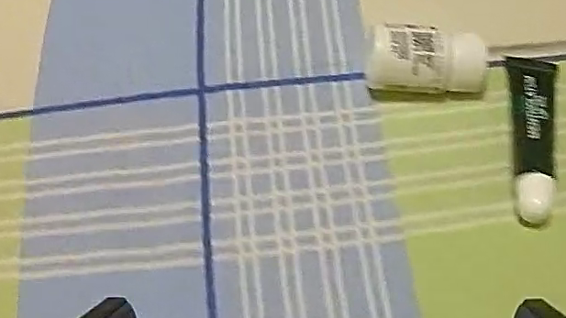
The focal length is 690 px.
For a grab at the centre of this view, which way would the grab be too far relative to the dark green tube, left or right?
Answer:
left
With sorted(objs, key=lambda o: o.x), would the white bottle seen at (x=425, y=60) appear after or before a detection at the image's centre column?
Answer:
after
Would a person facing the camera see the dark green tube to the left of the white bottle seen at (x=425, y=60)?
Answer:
yes
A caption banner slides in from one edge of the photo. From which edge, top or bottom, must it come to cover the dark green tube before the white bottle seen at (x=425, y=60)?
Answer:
bottom
